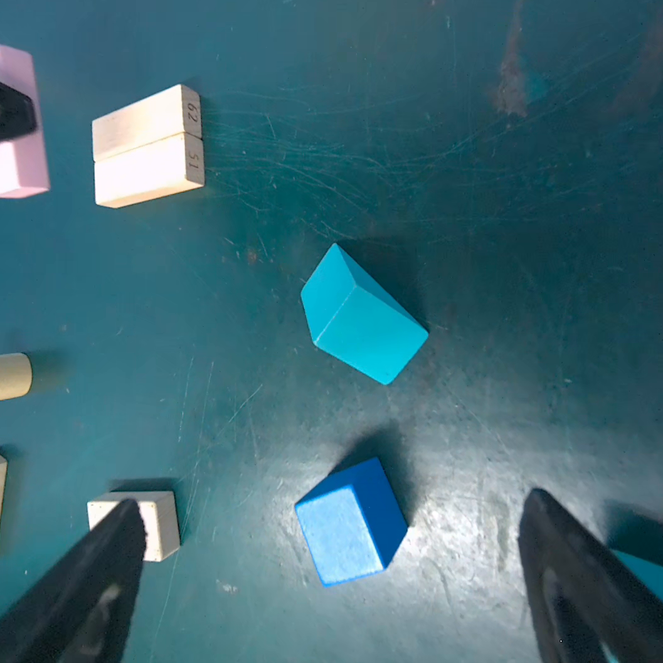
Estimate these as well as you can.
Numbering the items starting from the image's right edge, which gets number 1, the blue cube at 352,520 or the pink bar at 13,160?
the blue cube

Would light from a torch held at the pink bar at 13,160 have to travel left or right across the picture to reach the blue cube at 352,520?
right

